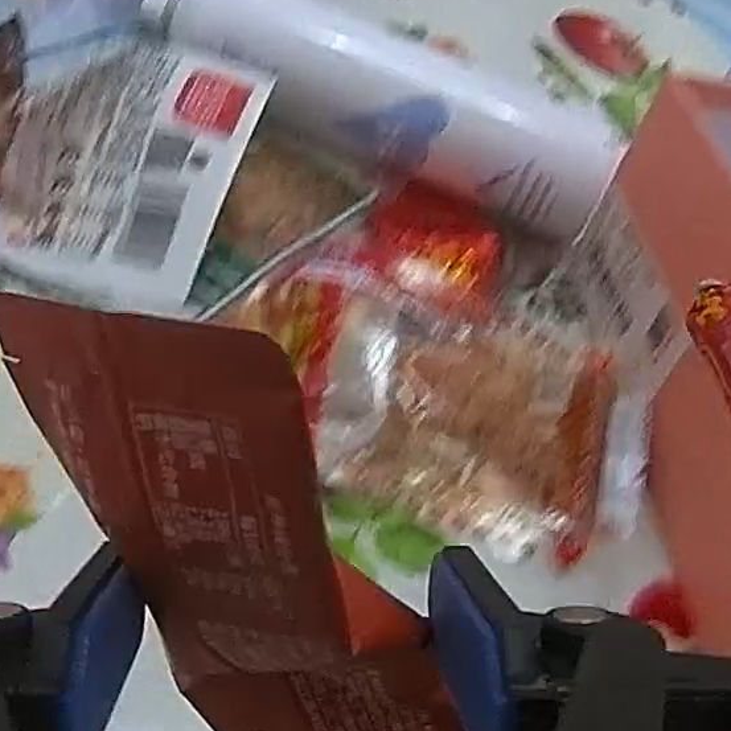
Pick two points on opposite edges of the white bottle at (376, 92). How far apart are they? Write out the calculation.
Physical span ~ 5.8 cm
Endpoints: (351, 154), (399, 37)
Span in the image = sqrt((399 - 351)**2 + (154 - 37)**2) = 126 px
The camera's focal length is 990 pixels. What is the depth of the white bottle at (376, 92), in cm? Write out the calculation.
Depth = focal length * physical span / span in the image = 990 * 5.8 / 126 = 45.6 cm
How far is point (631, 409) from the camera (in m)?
0.371
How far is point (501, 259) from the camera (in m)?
0.447
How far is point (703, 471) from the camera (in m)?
0.335
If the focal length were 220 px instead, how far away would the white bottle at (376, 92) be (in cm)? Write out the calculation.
Depth = focal length * physical span / span in the image = 220 * 5.8 / 126 = 10.1 cm
